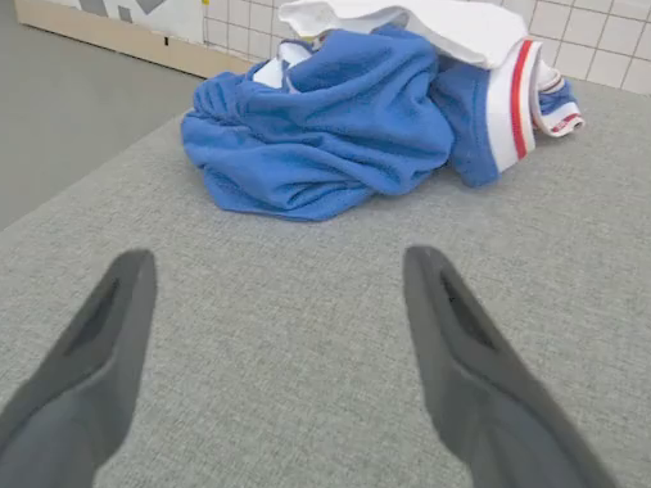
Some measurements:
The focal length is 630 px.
Q1. Please estimate the real-world length of the garment at pixel (303, 145), taking its longest visible dimension.
A1. Best guess, 12.1 cm.

Q2. What is the depth value of the garment at pixel (303, 145)?
A2. Close to 30.9 cm.

Q3. I'm wondering whether the garment at pixel (303, 145) is less wide than 6 cm. (yes/no)
A3. No

